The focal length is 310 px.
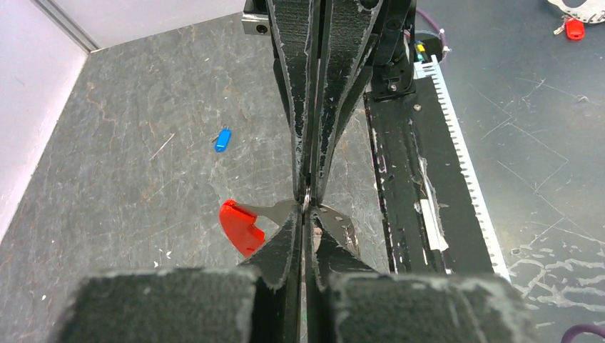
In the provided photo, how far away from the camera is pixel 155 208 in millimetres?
526

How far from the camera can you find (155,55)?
0.746 meters

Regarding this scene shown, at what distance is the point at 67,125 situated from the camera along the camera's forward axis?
2.293ft

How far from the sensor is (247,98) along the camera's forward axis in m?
0.597

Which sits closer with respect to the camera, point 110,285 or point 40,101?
point 110,285

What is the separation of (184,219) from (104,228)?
6.20 inches

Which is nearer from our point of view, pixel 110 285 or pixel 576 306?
pixel 110 285

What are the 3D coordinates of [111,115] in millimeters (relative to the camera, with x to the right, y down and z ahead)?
(-433, -126, 677)

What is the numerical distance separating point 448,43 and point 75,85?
86.6 centimetres

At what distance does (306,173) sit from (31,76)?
0.884 meters

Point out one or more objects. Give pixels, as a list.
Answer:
- keyring (243, 227)

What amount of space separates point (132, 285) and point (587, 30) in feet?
2.262

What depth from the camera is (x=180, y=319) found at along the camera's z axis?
0.098 ft

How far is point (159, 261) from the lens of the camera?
1.557 feet

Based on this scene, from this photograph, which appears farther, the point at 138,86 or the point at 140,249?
the point at 138,86

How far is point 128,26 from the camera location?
815 millimetres

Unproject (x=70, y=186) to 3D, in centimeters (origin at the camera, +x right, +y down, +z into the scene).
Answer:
(-46.6, 2.7, 60.1)

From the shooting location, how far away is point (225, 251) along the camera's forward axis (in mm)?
457
